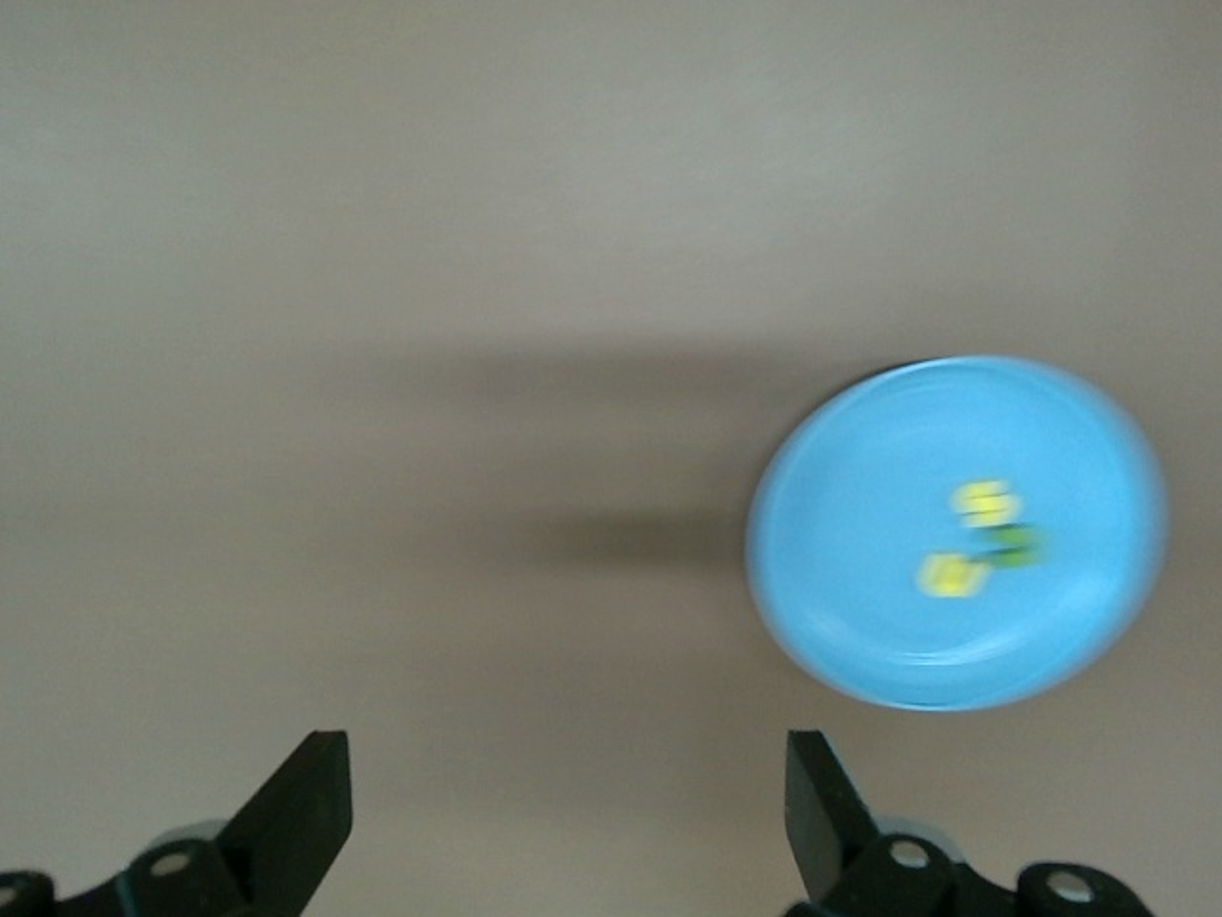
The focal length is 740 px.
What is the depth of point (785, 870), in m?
0.476
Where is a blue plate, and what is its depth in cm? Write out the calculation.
Position in the image: (957, 526)
Opposite edges: (749, 533), (1163, 533)
Size in the image = 1163 - 749 = 414 px
Real size ≈ 22.7 cm
Distance = focal length · real size / size in the image = 740 · 22.7 / 414 = 40.6 cm
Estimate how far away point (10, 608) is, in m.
0.471
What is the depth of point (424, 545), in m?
0.435
